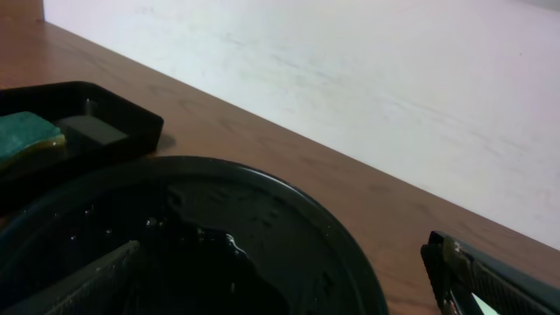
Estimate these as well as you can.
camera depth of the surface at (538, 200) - 53.5 centimetres
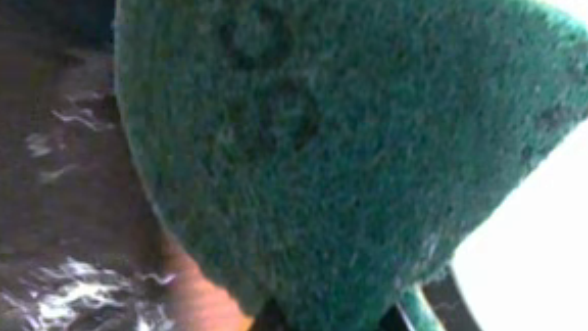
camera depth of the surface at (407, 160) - 7.8 centimetres
